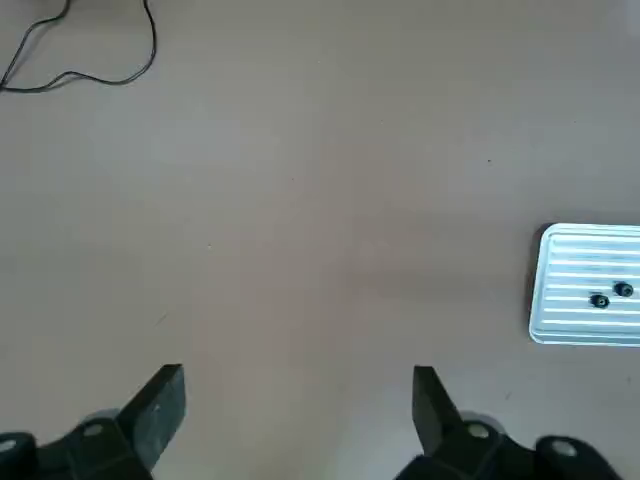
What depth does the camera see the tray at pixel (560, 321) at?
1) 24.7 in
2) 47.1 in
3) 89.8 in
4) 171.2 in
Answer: 1)
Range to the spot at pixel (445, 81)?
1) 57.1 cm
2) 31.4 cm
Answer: 1)
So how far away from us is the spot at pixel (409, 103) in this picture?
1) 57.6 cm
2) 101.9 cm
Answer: 1)
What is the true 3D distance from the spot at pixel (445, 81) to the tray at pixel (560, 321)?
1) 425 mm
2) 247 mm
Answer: 1)
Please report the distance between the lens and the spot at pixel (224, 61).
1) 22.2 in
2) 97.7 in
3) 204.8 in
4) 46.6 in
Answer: 1)
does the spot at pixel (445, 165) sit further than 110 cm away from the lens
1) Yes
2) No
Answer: 2)
